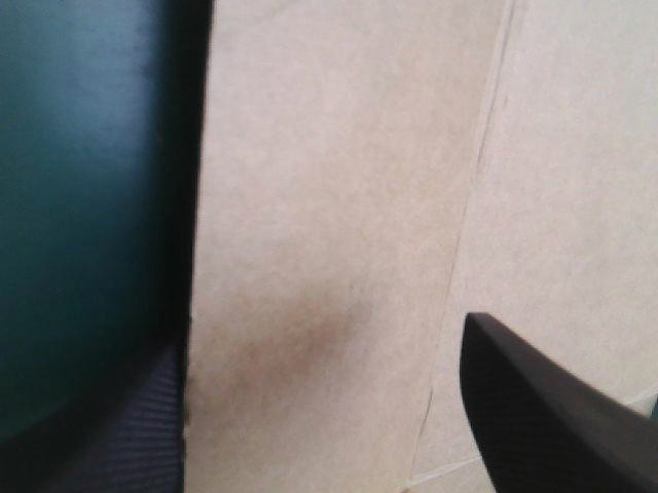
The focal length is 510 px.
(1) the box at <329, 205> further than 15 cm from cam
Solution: no
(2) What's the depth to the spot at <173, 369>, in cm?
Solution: Approximately 10.1 cm.
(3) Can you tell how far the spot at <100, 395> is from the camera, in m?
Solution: I'd say 0.084 m.
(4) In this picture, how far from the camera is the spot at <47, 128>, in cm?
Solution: Estimated at 10.0 cm.
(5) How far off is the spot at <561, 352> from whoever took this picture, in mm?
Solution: About 220 mm.
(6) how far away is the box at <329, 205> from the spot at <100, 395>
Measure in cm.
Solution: The distance is about 6.1 cm.
